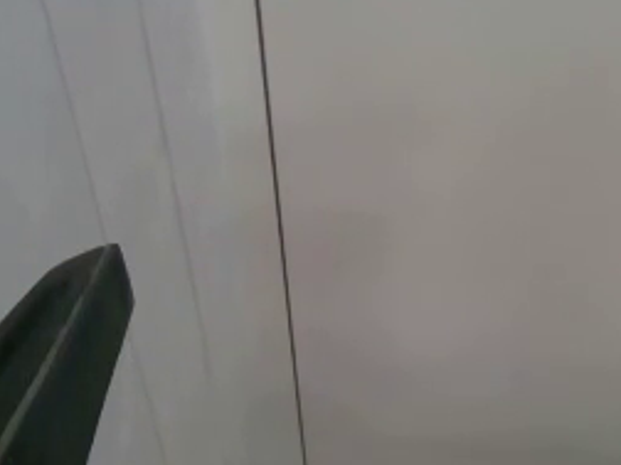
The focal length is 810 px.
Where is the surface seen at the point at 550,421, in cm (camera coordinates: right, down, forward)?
(21.0, 16.5, 67.4)

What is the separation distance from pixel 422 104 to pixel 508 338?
0.701 ft

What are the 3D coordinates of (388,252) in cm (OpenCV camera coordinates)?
(5.8, 1.5, 58.5)

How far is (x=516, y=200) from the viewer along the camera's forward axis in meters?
0.55

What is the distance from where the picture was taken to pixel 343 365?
2.161 feet

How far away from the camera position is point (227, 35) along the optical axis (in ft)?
1.67

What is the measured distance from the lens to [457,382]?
65.6 centimetres

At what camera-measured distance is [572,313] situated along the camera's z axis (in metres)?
0.60

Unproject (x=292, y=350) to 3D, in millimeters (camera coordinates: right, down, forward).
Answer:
(-14, 97, 654)

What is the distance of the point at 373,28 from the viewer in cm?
48.8

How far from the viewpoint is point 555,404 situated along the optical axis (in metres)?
0.66

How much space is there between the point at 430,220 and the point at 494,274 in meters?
0.07

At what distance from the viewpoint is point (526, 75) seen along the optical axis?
0.49 m

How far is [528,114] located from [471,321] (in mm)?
179

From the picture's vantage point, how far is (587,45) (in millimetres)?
477
